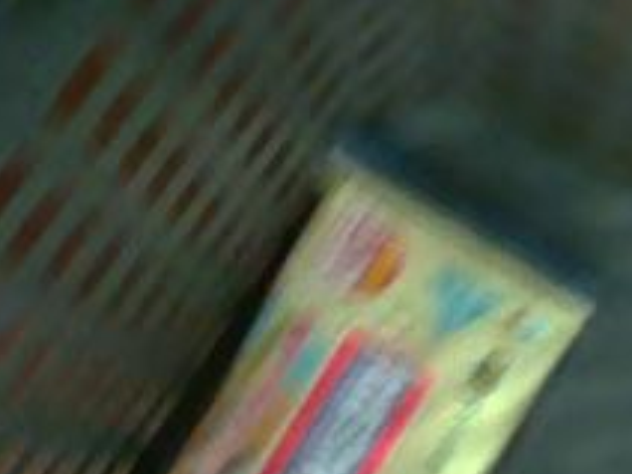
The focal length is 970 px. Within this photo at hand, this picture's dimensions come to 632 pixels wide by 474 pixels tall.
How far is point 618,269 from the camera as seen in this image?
373 mm

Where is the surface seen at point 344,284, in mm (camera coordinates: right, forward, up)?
(12, 370, -18)

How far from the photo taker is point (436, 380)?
357 mm

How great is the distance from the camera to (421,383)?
35.8 centimetres

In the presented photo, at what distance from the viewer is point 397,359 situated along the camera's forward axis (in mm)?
361

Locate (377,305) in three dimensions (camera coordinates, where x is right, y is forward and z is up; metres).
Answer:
(0.024, 0.367, -0.026)

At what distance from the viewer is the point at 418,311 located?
36.5 cm

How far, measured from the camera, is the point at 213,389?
366 millimetres

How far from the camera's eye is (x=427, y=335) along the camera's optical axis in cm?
36.2

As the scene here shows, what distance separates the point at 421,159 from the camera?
0.40 meters

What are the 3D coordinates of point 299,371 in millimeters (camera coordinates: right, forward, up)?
(-5, 365, -50)

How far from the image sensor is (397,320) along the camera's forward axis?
1.197 ft
